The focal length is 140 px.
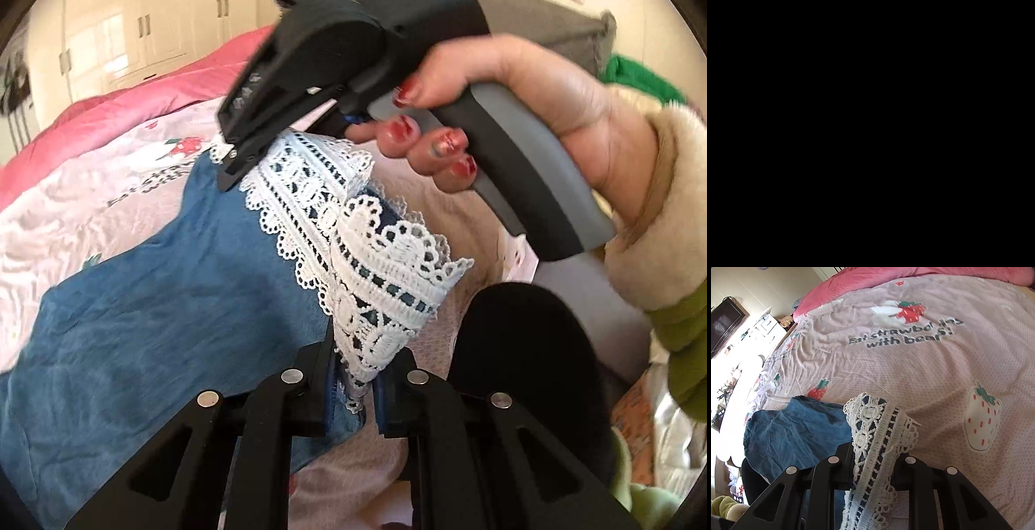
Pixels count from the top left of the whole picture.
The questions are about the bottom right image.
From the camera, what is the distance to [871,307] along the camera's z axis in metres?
0.35

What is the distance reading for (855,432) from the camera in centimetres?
8.9

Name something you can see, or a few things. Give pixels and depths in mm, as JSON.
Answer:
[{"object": "bed", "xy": [951, 376], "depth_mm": 156}]

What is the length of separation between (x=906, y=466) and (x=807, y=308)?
95.2cm

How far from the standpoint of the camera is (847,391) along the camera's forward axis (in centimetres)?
23.7

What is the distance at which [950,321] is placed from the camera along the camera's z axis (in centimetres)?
19.0

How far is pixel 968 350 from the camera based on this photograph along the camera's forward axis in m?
0.16

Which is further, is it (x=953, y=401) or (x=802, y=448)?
(x=802, y=448)

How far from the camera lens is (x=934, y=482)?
63 millimetres

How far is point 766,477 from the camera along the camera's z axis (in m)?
0.21

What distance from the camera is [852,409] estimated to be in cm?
10.1

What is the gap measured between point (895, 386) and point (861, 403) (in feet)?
0.36

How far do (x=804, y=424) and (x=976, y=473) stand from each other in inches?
10.14

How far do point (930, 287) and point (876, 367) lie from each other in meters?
0.32

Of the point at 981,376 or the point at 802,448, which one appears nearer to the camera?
the point at 981,376

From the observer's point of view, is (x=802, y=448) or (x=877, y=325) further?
(x=877, y=325)

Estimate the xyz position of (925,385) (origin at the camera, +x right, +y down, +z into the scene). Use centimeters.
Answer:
(6.9, -1.7, 17.2)

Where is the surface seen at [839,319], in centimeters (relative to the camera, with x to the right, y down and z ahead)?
(-11.2, -27.2, 41.1)
